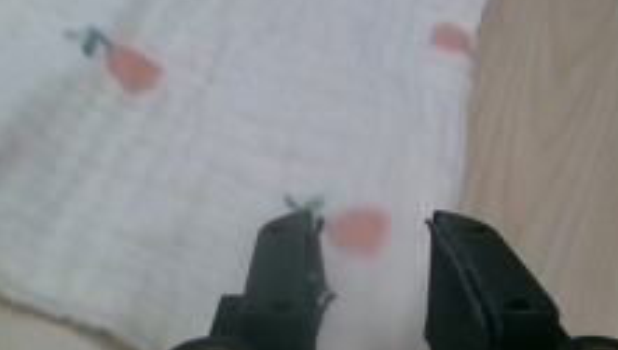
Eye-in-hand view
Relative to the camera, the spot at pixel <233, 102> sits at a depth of 17.7 cm.
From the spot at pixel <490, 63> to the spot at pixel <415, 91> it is 3.9 cm.
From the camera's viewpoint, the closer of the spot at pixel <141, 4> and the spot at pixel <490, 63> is the spot at pixel <141, 4>.
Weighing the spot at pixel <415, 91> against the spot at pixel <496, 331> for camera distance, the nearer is the spot at pixel <496, 331>.
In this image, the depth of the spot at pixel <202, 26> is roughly 19.1 cm.
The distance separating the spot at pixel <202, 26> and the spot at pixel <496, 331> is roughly 14.7 cm.
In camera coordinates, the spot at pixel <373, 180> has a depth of 17.3 cm.
